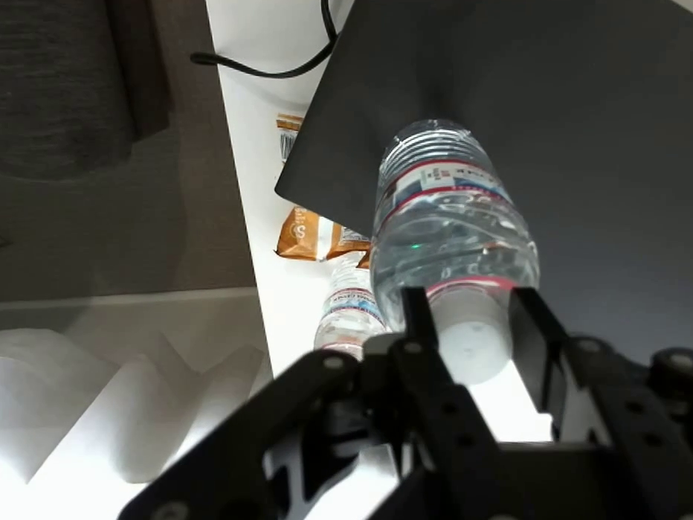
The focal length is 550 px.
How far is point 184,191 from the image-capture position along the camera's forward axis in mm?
1437

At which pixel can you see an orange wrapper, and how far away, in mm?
(297, 238), 555 mm

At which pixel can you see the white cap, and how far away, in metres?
(475, 345), 0.161 metres

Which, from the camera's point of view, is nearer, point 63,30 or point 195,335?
point 63,30

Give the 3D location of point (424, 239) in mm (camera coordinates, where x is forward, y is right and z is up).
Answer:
(191, 28, 7)

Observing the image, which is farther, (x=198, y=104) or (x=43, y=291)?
(x=43, y=291)

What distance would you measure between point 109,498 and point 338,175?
592 millimetres

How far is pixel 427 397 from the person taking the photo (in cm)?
9.9

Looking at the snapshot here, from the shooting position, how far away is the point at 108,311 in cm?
155.3

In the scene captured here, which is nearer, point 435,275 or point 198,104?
point 435,275

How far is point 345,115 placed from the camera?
0.332 m

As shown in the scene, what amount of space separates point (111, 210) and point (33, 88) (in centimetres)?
64.3

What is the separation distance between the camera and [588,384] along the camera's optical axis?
0.106 meters

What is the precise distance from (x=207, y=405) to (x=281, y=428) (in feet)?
2.438

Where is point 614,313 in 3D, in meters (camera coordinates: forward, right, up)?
(0.369, 0.186, -0.037)

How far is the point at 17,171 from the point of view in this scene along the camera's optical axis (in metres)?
0.941

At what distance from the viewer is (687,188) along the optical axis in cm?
33.1

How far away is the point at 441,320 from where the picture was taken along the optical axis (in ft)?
0.534

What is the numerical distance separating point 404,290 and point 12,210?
163.7cm

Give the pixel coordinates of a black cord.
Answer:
(279, 74)
